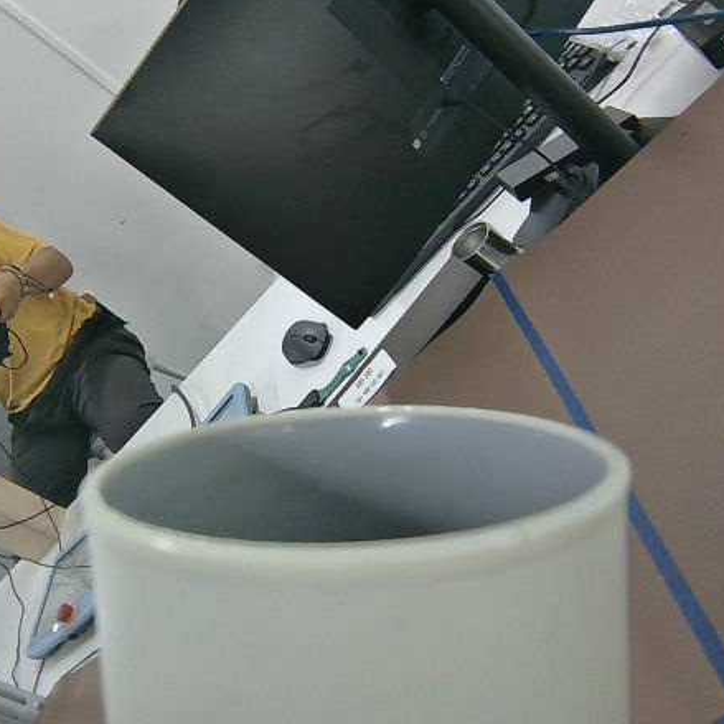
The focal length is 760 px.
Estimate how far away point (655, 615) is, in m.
0.398
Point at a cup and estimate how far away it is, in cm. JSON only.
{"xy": [411, 563], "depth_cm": 9.3}
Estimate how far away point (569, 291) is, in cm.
59.3
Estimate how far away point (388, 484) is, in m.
0.165
